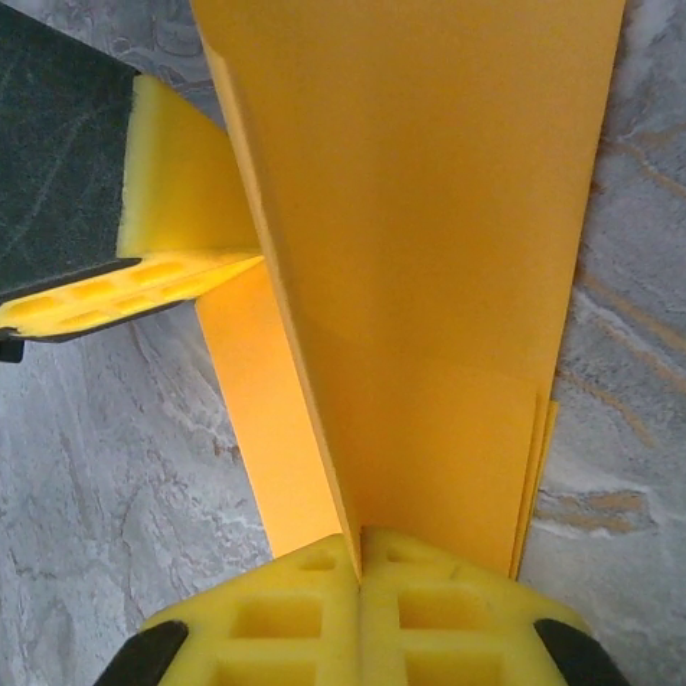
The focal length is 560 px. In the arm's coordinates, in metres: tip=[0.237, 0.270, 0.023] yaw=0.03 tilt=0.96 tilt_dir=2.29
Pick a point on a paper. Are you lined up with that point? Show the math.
Paper: pixel (440, 216)
Spot straight below the gripper: (392, 554)
Gap right in the image ≈ 0.024 m
Gap up in the image ≈ 0.052 m
Image right, in the arm's axes = (cos(yaw), sin(yaw)) = (cos(0.03), sin(0.03)) = (1.000, 0.030)
Image up, in the arm's axes = (-sin(yaw), cos(yaw)) = (-0.030, 1.000)
Move = gap right × image right + gap up × image up = 0.024 × (1.000, 0.030) + 0.052 × (-0.030, 1.000) = (0.022, 0.053) m
Goal = tip + move = (0.237, 0.270) + (0.022, 0.053) = (0.259, 0.323) m
Length of the move = √(0.022² + 0.053²) = 0.057 m
Lined up (within 0.02 m)? 0.057 ≥ 0.02, so no
